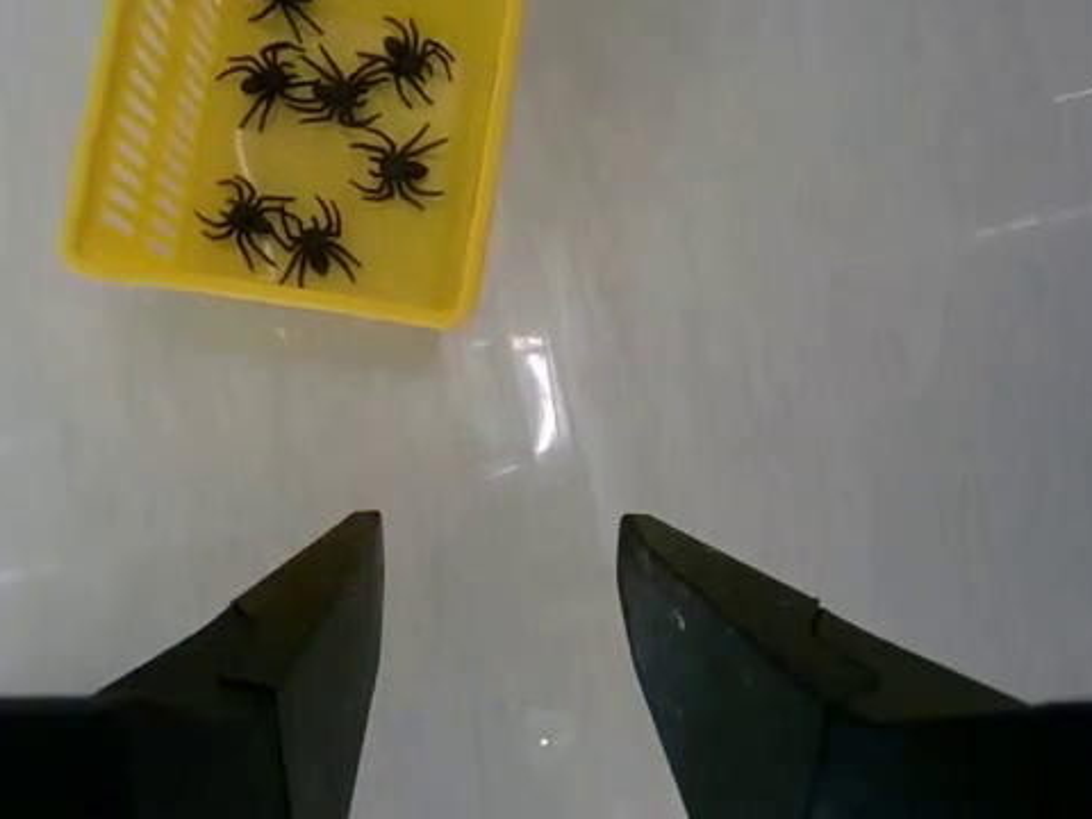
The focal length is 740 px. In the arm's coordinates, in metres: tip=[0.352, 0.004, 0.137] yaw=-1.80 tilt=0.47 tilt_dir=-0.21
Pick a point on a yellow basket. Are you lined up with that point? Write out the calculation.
Yellow basket: at (164, 149)
Going straight down, the gripper lands at: (472, 524)
Error right in the image ≈ -0.097 m
Error up in the image ≈ 0.118 m
Image right, in the arm's axes = (cos(yaw), sin(yaw)) = (cos(-1.80), sin(-1.80)) = (-0.227, -0.974)
Image up, in the arm's axes = (-sin(yaw), cos(yaw)) = (0.974, -0.227)
Move = error right × image right + error up × image up = -0.097 × (-0.227, -0.974) + 0.118 × (0.974, -0.227) = (0.137, 0.068) m
Target = tip + move = (0.352, 0.004) + (0.137, 0.068) = (0.489, 0.072) m
Distance to move = √(0.137² + 0.068²) = 0.153 m
Lined up (within 0.02 m)? 0.153 ≥ 0.02, so no
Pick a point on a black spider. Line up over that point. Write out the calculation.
Black spider: at (401, 171)
Going straight down, the gripper lands at: (472, 524)
Error right in the image ≈ -0.024 m
Error up in the image ≈ 0.120 m
Image right, in the arm's axes = (cos(yaw), sin(yaw)) = (cos(-1.80), sin(-1.80)) = (-0.227, -0.974)
Image up, in the arm's axes = (-sin(yaw), cos(yaw)) = (0.974, -0.227)
Move = error right × image right + error up × image up = -0.024 × (-0.227, -0.974) + 0.120 × (0.974, -0.227) = (0.122, -0.004) m
Target = tip + move = (0.352, 0.004) + (0.122, -0.004) = (0.474, 0.000) m
Distance to move = √(0.122² + (-0.004)²) = 0.122 m
Lined up to begin with (within 0.02 m)? 0.122 ≥ 0.02, so no
